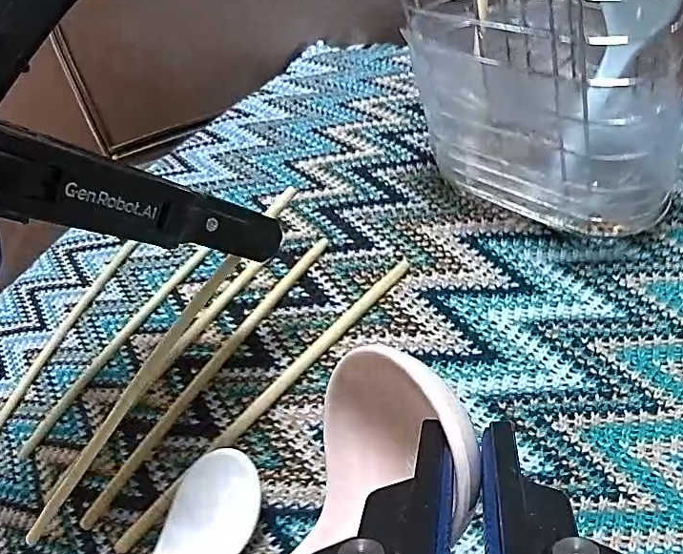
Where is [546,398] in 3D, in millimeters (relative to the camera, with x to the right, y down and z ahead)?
(80, 49, 220)

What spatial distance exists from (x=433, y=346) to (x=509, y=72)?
0.411 feet

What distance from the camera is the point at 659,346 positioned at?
0.22 meters

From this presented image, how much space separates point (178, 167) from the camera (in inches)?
17.14

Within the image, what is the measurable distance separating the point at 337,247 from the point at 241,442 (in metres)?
0.12

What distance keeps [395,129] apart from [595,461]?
26.3 centimetres

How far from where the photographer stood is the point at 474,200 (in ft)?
1.04

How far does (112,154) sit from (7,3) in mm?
491

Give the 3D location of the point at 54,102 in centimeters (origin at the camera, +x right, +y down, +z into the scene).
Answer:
(-30.3, -17.5, 53.8)

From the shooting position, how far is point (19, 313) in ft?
1.21

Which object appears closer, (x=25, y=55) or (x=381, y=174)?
(x=25, y=55)

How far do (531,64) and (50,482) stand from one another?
0.997 ft

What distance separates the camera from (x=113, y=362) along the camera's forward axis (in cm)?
30.8

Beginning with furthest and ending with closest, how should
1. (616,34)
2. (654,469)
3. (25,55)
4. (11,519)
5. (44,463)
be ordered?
(44,463) > (11,519) > (616,34) > (654,469) > (25,55)

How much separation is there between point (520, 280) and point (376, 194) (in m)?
0.11

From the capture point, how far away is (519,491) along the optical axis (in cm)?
9.6

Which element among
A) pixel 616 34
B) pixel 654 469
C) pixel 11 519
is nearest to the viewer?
pixel 654 469

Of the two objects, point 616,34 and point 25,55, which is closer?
point 25,55

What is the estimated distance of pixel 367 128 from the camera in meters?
0.40

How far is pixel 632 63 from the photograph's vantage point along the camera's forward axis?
20.4cm

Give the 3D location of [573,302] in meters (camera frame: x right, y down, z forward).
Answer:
(0.104, 0.012, 0.250)

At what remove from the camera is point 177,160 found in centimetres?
44.8

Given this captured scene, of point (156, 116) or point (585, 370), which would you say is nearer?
point (585, 370)
